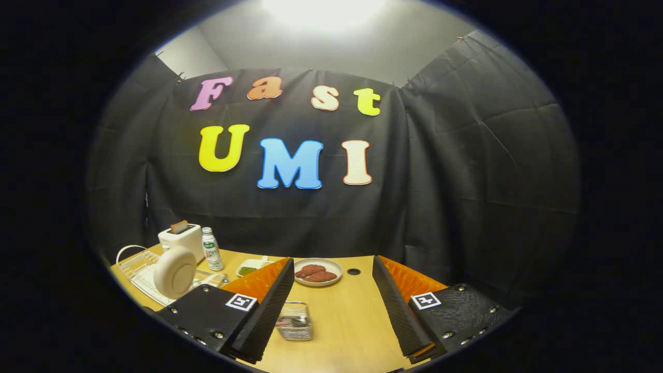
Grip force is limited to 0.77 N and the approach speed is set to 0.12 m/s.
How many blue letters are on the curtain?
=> There is one blue letter, the M.
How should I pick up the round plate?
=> Grip it by the rim and keep it level so the food on it doesn't slide off.
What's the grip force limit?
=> The grip force limit is 0.77 N.
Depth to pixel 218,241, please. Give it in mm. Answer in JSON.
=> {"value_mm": 770}
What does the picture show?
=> A two-jawed gripper reaches over a wooden table holding a toaster, a bottle and a plate of food, with colorful letters on a black curtain behind.
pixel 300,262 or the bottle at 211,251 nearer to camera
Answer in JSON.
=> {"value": "bottle at 211,251"}
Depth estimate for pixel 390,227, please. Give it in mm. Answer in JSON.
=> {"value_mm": 971}
